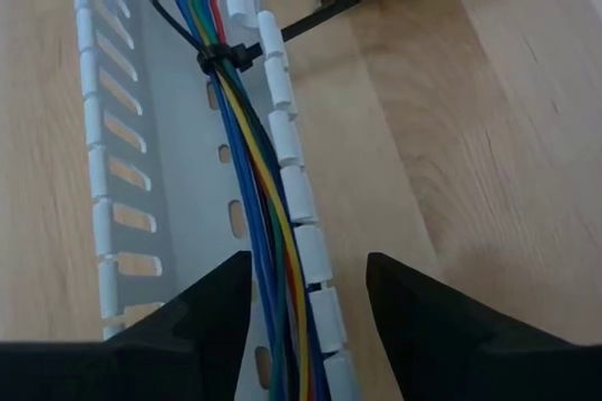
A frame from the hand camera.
1. If y coordinates were measured upward from the bottom edge of the photo, which of the ziptie at (229, 56) or the channel at (144, 167) would have the larger y?
The ziptie
2. Should the gripper head left in the camera's view if it wants to get sideways closer to the channel at (144, 167)?
Yes
3. Zoomed in at the bottom of this image and scrolling up, which of the ziptie at (229, 56) or the channel at (144, 167) comes into view first?
The channel
